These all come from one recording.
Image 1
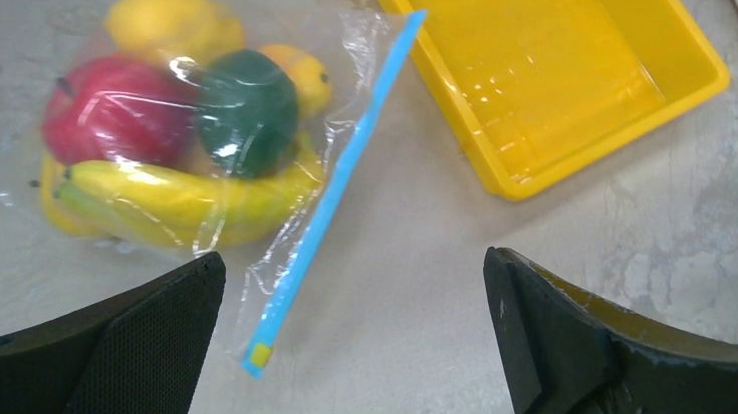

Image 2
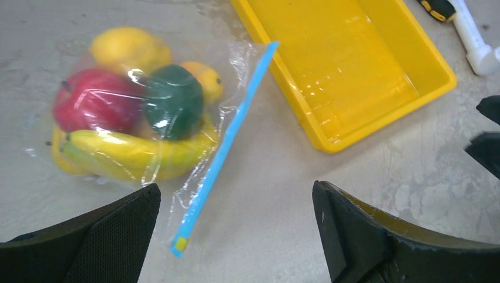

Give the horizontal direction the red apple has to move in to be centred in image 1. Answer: right
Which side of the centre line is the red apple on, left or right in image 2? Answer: left
